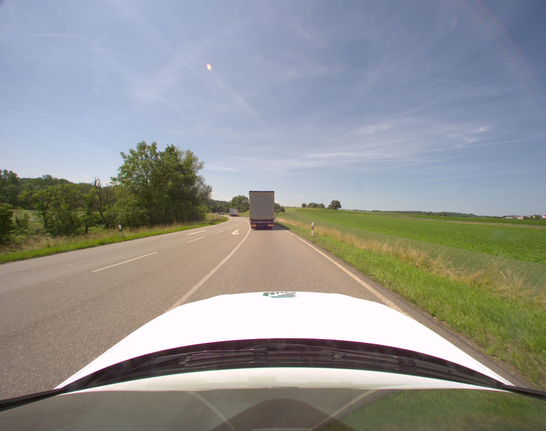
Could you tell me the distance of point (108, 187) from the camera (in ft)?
78.1

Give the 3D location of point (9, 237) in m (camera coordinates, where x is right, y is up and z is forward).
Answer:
(-16.54, -1.44, 12.65)

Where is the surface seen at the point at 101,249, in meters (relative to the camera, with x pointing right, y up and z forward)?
(-8.48, -1.66, 9.89)

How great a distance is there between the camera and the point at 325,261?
21.7ft

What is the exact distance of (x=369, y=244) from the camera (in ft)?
31.5

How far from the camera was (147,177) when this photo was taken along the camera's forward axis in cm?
2790

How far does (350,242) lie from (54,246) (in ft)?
51.2

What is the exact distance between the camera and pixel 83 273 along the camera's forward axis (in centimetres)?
557

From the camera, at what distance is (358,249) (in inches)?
316

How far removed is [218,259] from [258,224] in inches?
554

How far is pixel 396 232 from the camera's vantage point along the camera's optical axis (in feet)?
106

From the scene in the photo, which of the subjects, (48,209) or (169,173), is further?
(169,173)

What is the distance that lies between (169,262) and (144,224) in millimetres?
23761

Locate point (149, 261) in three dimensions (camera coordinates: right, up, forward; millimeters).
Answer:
(-4422, -1626, 7088)

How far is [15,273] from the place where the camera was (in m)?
5.76

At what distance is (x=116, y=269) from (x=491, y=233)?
46061 millimetres

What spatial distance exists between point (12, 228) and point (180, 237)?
922cm

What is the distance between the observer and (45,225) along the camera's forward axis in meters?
16.5

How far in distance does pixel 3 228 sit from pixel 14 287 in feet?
39.6

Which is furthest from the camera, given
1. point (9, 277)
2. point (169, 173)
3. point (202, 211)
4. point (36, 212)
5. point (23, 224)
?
point (202, 211)

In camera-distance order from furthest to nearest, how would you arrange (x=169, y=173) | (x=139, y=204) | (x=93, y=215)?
(x=169, y=173)
(x=139, y=204)
(x=93, y=215)

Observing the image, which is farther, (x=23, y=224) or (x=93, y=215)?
(x=93, y=215)

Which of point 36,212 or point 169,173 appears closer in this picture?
point 36,212
